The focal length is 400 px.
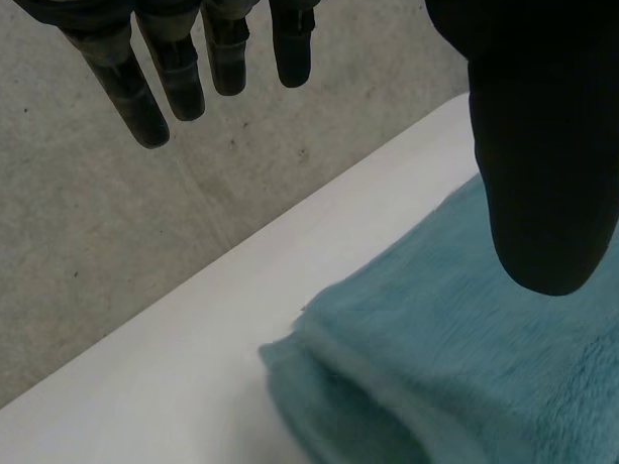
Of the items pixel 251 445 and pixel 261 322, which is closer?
pixel 251 445

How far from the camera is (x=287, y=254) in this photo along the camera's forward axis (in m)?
0.535

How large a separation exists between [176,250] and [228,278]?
0.125 metres

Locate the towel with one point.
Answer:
(466, 381)

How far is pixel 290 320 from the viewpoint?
390 mm

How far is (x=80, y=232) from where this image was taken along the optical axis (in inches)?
21.79

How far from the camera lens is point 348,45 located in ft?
2.532

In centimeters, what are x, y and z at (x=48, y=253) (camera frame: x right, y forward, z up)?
(-35.7, 53.5, -3.0)

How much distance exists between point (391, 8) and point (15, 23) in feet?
2.175

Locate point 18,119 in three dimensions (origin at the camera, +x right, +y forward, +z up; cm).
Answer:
(-38.1, 51.1, 14.7)

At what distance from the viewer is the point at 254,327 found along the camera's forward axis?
0.406 meters

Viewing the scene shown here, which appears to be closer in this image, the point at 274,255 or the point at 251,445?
the point at 251,445

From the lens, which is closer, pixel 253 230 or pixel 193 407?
pixel 193 407

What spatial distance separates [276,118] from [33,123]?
361 mm

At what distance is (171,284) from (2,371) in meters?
0.238

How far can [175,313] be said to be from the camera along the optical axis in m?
0.533

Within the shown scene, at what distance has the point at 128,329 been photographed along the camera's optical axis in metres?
0.558

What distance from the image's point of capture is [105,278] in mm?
573
